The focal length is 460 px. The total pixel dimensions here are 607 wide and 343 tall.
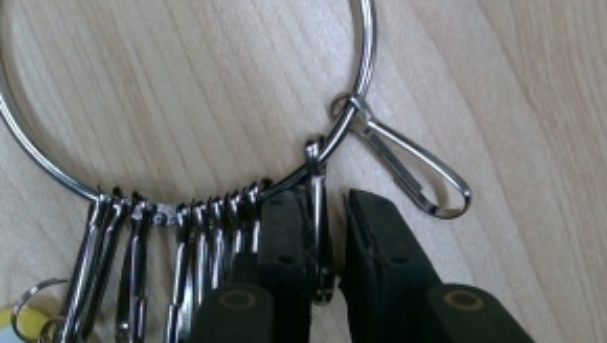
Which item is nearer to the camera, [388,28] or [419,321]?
[419,321]

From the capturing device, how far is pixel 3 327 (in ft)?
0.341

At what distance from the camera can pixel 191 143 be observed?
0.350 ft

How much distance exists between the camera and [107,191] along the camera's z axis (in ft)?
0.347

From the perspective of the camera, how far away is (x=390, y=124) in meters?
0.110

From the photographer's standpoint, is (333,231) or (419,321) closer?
(419,321)

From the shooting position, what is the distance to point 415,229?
0.366ft

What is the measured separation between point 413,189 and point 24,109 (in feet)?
0.307

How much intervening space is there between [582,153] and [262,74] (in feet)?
0.261

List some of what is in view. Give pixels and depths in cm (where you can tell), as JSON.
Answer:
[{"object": "large key ring", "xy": [176, 63]}, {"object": "clips", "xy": [319, 216], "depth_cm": 9.3}]

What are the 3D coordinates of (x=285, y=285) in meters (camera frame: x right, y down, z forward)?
(-0.003, 0.019, 0.073)

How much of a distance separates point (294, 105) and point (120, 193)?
0.150 feet

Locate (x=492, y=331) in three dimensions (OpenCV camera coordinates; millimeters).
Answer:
(26, 22, 63)

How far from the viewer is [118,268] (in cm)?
10.7

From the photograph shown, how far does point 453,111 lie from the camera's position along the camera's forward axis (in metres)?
0.110

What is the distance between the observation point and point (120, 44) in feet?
0.342
